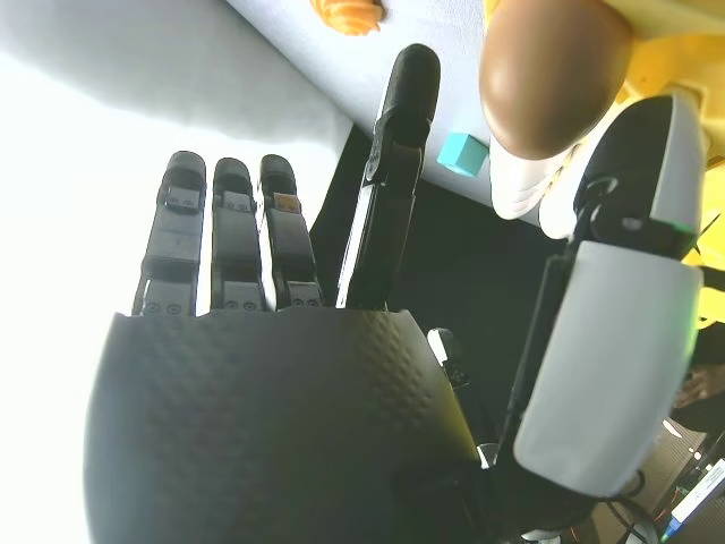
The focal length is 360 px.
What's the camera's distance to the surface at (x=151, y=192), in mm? 292 mm
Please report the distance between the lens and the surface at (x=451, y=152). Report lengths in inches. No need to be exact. 14 in
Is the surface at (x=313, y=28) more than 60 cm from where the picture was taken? no
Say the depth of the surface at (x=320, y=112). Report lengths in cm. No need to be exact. 40 cm
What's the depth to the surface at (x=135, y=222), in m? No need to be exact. 0.29 m
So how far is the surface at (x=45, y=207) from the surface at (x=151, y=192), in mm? 73 mm
